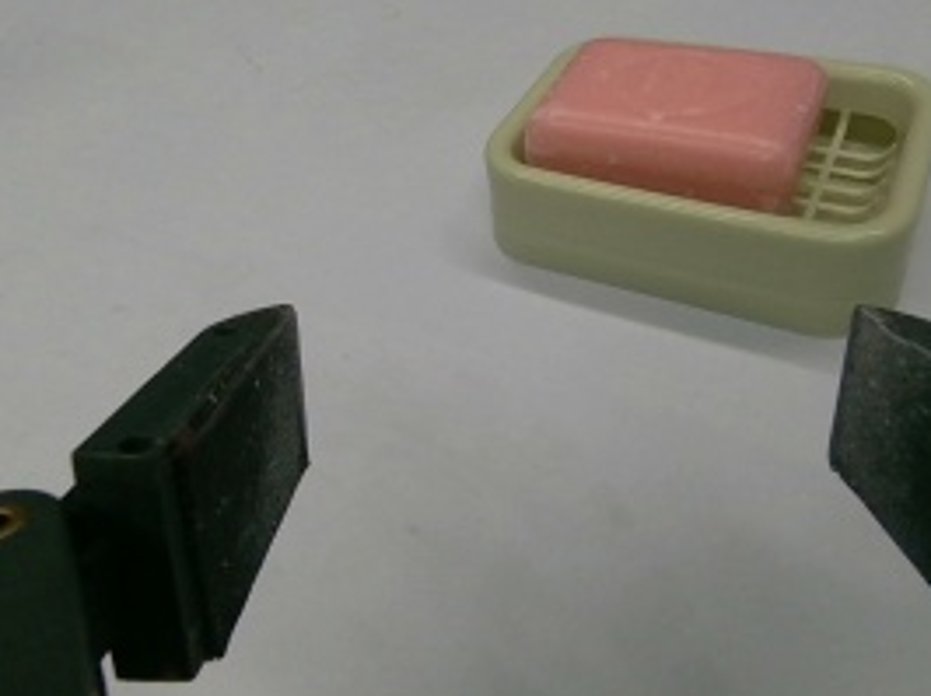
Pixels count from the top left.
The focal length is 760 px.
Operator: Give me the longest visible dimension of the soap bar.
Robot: approx. 7.3 cm
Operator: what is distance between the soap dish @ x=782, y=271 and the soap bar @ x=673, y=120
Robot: approx. 5.0 cm
